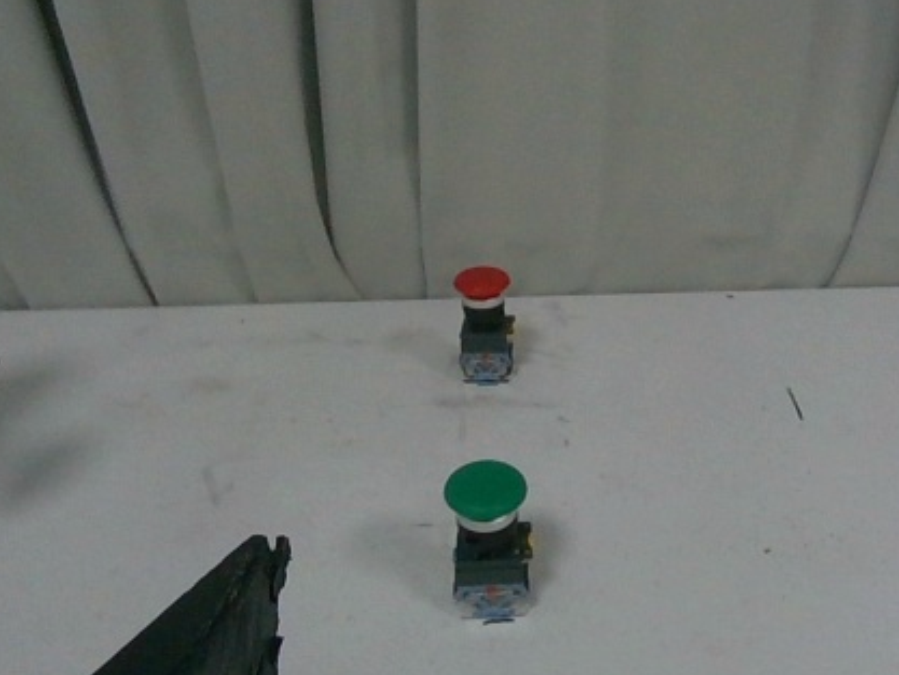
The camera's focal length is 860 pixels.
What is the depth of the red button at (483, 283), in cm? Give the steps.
Physical span: about 3.6 cm
Endpoints: (455, 283), (509, 283)
Apparent span = 509 - 455 = 54 px
Depth = focal length * physical span / apparent span = 860 * 3.6 / 54 = 57.3 cm
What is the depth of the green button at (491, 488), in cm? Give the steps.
Physical span: about 3.5 cm
Endpoints: (449, 504), (522, 477)
Apparent span = sqrt((522 - 449)^2 + (504 - 477)^2) = 78 px
Depth = focal length * physical span / apparent span = 860 * 3.5 / 78 = 38.6 cm
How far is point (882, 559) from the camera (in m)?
0.453
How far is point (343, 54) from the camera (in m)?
0.582
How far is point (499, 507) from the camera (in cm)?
38.3
